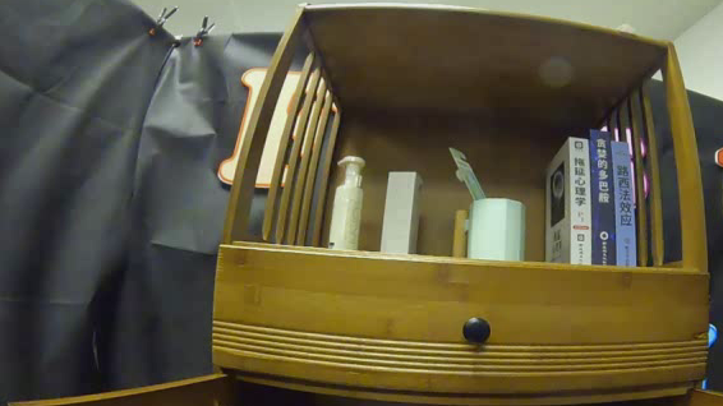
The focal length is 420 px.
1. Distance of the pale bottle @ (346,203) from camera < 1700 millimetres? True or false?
True.
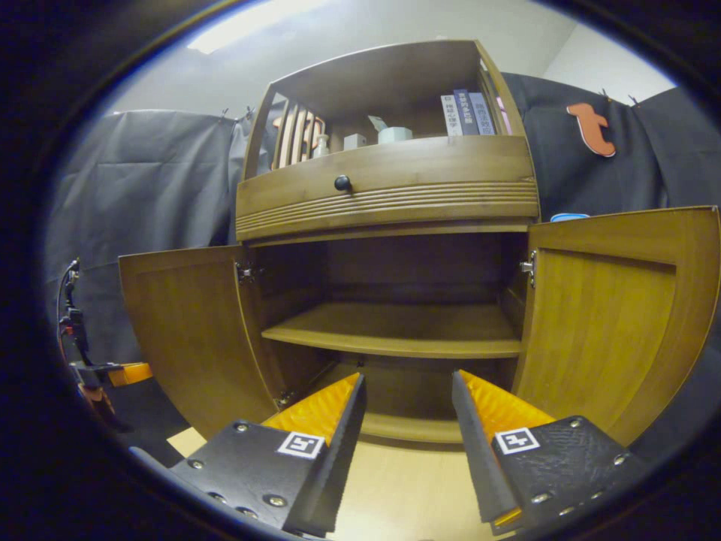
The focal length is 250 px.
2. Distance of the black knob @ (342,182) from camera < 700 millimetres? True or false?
True.
